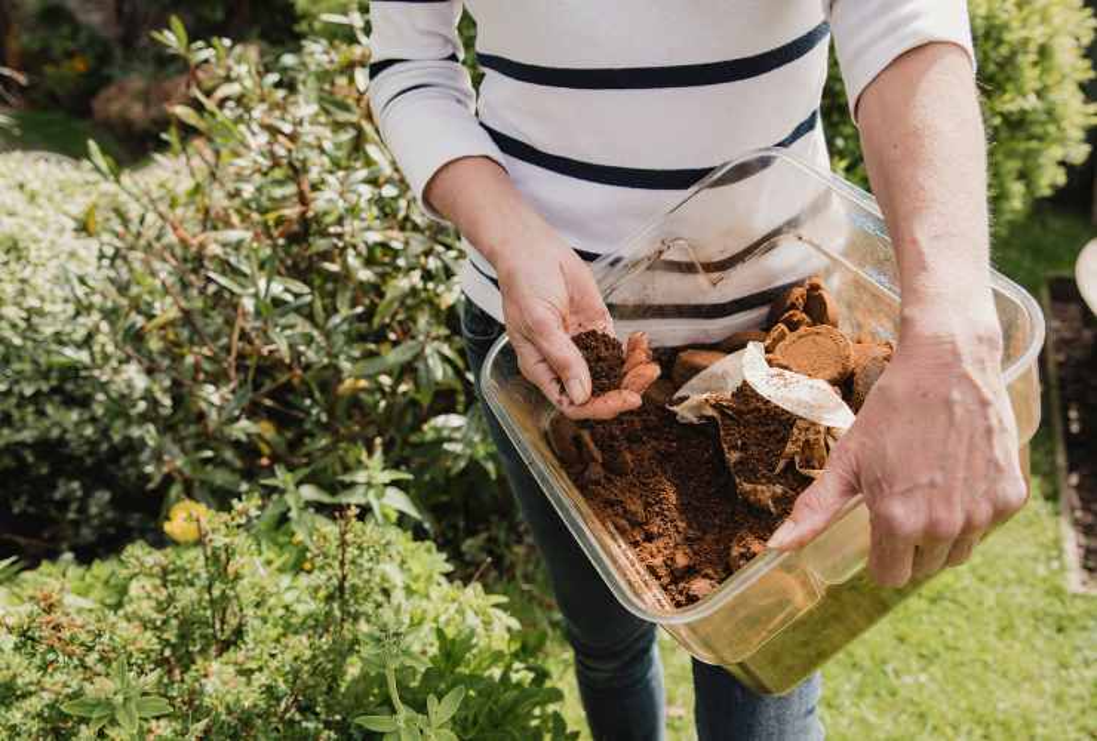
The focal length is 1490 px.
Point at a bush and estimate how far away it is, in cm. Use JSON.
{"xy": [291, 300], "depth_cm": 157.2}
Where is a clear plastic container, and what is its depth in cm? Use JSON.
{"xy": [704, 306], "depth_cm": 102.3}
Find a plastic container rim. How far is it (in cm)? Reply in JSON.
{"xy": [854, 503], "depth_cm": 78.2}
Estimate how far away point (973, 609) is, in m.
1.719
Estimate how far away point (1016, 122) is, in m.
1.950
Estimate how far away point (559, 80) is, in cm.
99.2
